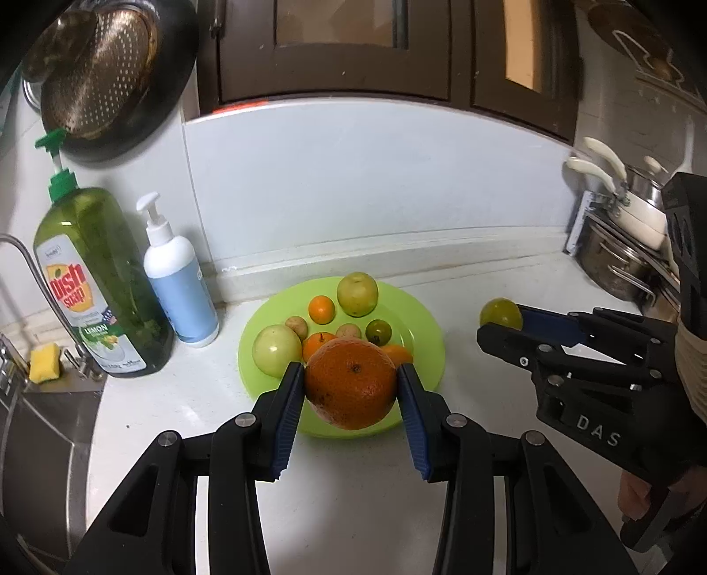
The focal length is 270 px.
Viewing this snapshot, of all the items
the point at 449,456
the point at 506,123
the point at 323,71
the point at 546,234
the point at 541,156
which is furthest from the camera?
the point at 546,234

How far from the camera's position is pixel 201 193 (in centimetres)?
26.8

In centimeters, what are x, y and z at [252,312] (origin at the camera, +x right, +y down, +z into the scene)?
(-13.0, 1.6, 34.5)

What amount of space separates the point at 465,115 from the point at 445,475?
39.6cm

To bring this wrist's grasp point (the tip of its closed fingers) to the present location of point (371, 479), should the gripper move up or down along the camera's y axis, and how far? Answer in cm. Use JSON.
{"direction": "down", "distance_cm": 11.2}

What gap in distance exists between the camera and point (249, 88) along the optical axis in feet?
0.829

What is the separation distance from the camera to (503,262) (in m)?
0.441

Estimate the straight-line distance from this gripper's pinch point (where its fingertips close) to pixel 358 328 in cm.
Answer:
15.8

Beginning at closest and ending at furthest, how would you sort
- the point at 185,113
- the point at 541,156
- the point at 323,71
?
the point at 185,113 → the point at 323,71 → the point at 541,156

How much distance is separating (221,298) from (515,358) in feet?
1.154

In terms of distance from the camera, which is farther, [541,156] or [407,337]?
[541,156]

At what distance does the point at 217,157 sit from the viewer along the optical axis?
247 mm

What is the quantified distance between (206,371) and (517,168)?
54.2cm

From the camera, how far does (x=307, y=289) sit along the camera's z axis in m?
0.348

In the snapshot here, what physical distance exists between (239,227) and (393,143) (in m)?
0.218

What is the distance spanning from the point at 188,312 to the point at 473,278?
0.405 meters

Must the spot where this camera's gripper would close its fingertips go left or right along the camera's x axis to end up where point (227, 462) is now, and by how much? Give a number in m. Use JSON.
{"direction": "left", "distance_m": 0.032}

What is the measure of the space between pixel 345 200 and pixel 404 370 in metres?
0.270

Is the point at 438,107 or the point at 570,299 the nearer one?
the point at 438,107

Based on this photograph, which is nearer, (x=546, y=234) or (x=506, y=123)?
(x=506, y=123)

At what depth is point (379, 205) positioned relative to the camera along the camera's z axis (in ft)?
1.133

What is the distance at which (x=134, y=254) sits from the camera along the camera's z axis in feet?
0.713

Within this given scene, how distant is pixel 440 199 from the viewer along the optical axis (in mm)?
361

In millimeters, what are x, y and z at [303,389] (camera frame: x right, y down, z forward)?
(-20, 39, 112)

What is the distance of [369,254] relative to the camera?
372mm

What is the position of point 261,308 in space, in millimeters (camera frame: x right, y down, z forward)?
(-108, 10, 317)

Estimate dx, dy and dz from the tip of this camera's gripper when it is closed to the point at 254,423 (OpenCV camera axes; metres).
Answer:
(-0.030, 0.004, -0.055)
